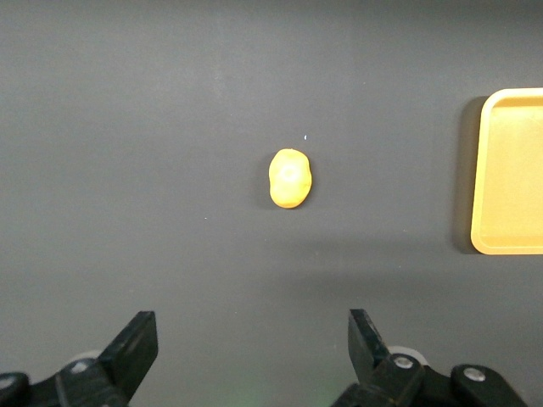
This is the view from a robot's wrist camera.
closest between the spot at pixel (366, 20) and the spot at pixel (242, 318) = the spot at pixel (366, 20)
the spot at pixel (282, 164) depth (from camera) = 0.511 m
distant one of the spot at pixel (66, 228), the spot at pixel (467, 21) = the spot at pixel (66, 228)
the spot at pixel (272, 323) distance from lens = 0.605 m
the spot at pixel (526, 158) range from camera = 0.534 m
